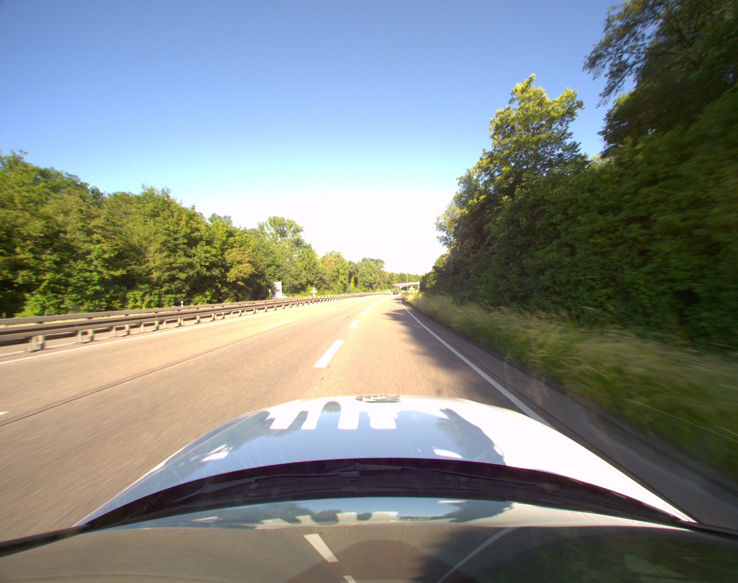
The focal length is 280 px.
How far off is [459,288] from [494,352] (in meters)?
19.0

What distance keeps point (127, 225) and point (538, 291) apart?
43.9m

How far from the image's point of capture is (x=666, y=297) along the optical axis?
6132mm

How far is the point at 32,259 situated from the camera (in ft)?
66.4

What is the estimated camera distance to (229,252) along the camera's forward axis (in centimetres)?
4534

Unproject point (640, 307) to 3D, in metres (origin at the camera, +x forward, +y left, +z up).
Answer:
(6.97, -6.73, -0.45)

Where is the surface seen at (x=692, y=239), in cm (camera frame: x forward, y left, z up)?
(593, -684, 106)

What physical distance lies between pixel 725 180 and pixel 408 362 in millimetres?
7019

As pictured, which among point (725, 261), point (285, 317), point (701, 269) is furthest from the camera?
point (285, 317)

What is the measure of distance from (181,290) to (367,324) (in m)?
32.8

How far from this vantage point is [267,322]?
47.6 ft

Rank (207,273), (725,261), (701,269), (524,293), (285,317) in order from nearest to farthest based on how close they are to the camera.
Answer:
1. (725,261)
2. (701,269)
3. (524,293)
4. (285,317)
5. (207,273)

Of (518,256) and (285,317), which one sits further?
(285,317)

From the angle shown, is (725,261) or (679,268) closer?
(725,261)

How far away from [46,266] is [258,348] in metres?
26.0

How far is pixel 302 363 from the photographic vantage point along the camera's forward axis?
6.09 m

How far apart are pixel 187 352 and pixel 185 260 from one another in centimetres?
3217

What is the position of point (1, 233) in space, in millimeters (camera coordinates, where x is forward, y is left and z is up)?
(20189, 27249, 4100)

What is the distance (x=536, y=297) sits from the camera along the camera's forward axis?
35.8 ft

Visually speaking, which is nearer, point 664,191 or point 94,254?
point 664,191

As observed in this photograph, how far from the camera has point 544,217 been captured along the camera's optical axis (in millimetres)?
10778

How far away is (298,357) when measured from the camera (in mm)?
6657

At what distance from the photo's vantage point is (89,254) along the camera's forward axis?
2627 centimetres
